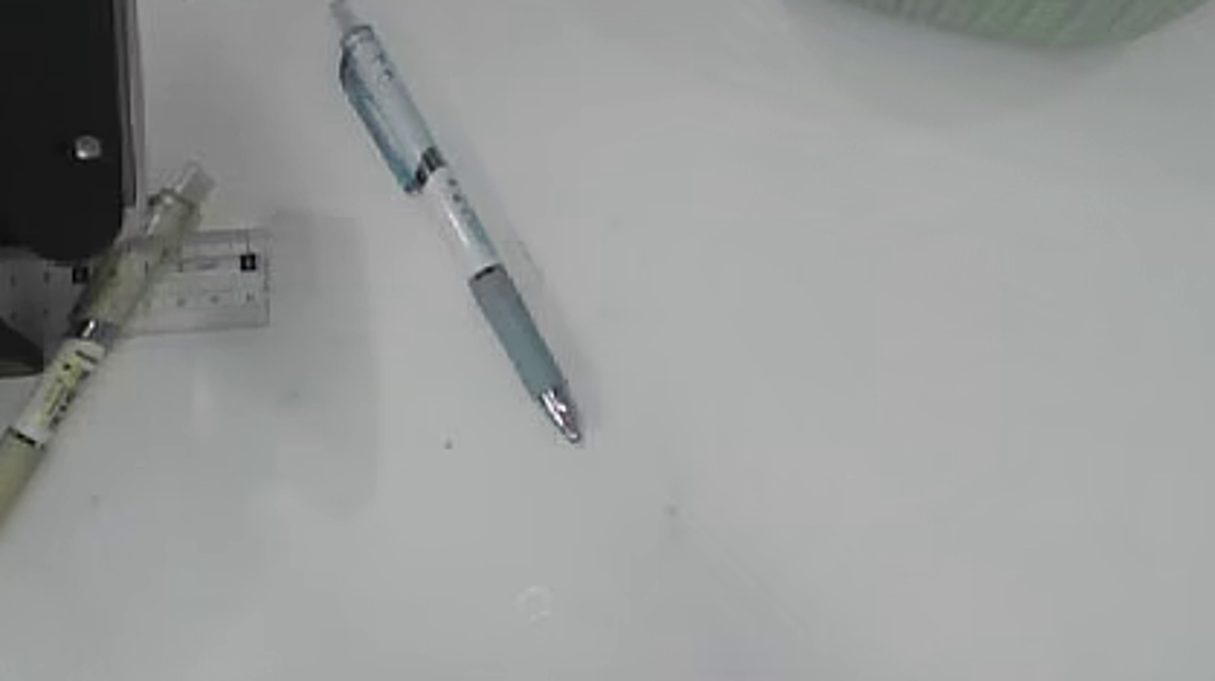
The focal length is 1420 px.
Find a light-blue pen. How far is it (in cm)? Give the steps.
Pixel: (369, 79)
Endpoints: (330, 10), (573, 442)
Apparent size = √((573 − 330)² + (442 − 10)²) = 496 px
True size ≈ 15.2 cm
Depth = focal length × true size / apparent size = 1420 × 15.2 / 496 = 43.5 cm
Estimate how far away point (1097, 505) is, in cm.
39.5
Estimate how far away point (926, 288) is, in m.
0.41
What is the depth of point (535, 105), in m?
0.42
